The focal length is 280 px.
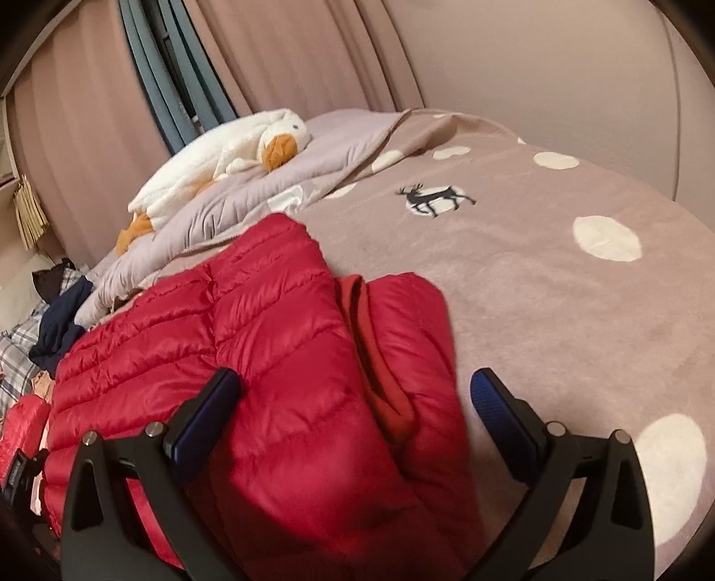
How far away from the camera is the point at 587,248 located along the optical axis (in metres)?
0.149

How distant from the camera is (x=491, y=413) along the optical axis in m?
0.085

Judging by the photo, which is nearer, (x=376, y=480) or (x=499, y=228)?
(x=376, y=480)

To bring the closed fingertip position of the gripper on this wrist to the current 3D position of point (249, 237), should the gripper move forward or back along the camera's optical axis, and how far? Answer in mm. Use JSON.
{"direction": "forward", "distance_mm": 51}

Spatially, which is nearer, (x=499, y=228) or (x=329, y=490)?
(x=329, y=490)

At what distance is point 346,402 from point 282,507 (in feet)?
0.138

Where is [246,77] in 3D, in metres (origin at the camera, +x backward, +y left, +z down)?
(-0.854, 0.489, -0.941)

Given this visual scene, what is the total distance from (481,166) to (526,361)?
28.1 centimetres

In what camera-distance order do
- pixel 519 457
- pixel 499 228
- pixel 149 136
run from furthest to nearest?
1. pixel 149 136
2. pixel 499 228
3. pixel 519 457

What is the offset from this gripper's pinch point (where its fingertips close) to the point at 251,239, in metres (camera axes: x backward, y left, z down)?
(-0.048, 0.075, -0.073)

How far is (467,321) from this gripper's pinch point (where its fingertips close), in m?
0.070

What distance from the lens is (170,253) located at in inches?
16.60

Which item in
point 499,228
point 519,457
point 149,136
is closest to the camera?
point 519,457

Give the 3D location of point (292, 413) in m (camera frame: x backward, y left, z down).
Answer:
(-0.087, 0.022, 0.041)

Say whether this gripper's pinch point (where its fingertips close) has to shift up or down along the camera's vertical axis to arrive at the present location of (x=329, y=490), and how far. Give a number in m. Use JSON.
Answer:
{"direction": "down", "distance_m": 0.021}

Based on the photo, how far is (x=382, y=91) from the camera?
1.047 meters

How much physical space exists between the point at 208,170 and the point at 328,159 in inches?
13.30

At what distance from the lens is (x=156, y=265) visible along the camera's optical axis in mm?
419

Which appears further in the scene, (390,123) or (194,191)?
(194,191)

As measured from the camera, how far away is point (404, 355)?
0.374 ft

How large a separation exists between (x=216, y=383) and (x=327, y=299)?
0.196 feet

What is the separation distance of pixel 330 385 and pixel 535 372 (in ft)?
0.330

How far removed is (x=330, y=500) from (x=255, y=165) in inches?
26.84

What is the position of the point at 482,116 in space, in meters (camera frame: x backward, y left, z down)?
(-0.809, -0.473, -0.672)

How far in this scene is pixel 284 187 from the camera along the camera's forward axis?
1.465 ft

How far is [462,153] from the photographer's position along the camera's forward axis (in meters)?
0.364

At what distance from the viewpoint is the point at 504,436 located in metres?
0.074
